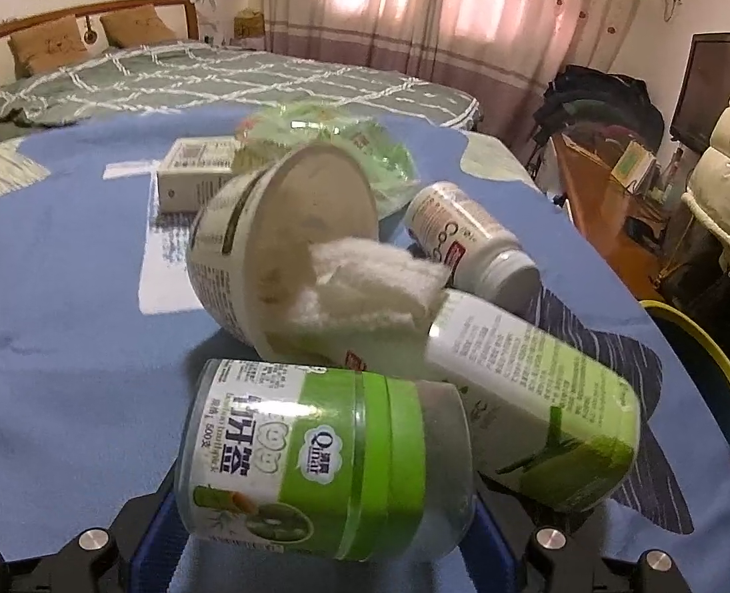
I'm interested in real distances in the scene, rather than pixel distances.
spatial distance pixel x=310, y=97 to pixel x=207, y=266: 1416 millimetres
closest to lens, pixel x=207, y=266 or pixel x=454, y=206: Pixel x=207, y=266
depth reading for pixel x=83, y=472: 115 millimetres
pixel x=169, y=368 ↔ pixel x=454, y=206 distance: 177 millimetres
depth of pixel x=351, y=410: 94 millimetres
